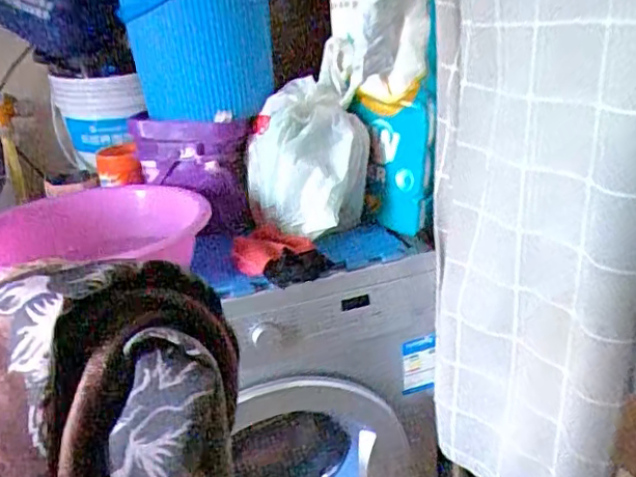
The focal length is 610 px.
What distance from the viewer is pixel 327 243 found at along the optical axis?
0.949 meters

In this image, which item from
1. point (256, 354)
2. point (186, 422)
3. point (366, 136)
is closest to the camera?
point (186, 422)

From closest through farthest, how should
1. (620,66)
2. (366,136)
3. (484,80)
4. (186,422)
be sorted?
(186,422)
(620,66)
(484,80)
(366,136)

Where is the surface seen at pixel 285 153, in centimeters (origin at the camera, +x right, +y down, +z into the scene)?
(-4.9, -13.0, 93.8)

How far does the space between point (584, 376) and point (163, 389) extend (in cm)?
64.0

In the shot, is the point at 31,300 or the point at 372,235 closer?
the point at 31,300

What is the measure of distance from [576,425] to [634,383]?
127mm

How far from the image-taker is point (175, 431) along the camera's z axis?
0.746 feet

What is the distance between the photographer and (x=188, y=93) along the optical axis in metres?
1.097

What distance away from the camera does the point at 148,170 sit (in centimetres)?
102.2

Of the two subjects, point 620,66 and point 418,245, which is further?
point 418,245

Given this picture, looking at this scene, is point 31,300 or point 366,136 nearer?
point 31,300

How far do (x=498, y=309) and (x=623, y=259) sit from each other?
21.3cm

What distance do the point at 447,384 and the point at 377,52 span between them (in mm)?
518

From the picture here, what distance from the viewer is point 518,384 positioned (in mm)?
859

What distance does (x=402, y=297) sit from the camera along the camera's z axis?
0.970 metres

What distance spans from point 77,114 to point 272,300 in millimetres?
595

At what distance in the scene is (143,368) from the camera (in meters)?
0.237

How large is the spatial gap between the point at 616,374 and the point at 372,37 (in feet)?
1.771

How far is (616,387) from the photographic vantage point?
700 mm

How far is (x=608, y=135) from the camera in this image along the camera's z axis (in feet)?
2.082

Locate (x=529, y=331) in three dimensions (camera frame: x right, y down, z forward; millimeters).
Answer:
(280, 123, 808)

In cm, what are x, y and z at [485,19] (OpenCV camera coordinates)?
(21.8, -28.7, 79.9)
